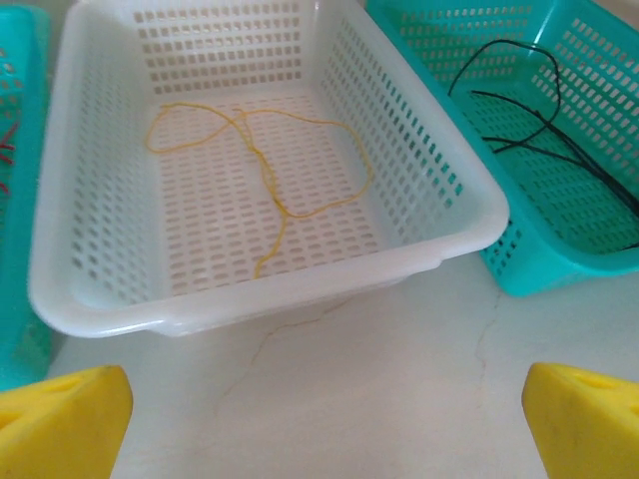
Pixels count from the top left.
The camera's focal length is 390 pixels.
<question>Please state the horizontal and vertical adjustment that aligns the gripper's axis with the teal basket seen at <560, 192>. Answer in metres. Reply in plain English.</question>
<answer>The alignment correction needed for the teal basket seen at <560, 192> in the gripper's own frame is 0.240 m right and 0.056 m down.</answer>
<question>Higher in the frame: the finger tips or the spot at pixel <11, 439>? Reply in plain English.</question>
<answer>In the frame, the finger tips appear higher than the spot at pixel <11, 439>.</answer>
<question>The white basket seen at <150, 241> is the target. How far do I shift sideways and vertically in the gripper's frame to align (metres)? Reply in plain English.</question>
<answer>The gripper should go 0.140 m left and 0.067 m down.</answer>
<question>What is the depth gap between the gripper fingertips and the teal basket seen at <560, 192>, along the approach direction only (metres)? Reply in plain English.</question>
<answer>0.309 m forward.</answer>
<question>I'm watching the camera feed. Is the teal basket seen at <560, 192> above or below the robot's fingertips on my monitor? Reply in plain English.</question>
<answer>In the photo, the teal basket seen at <560, 192> is above the robot's fingertips.</answer>
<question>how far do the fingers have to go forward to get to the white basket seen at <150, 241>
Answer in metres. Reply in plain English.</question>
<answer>The white basket seen at <150, 241>: 0.212 m.</answer>
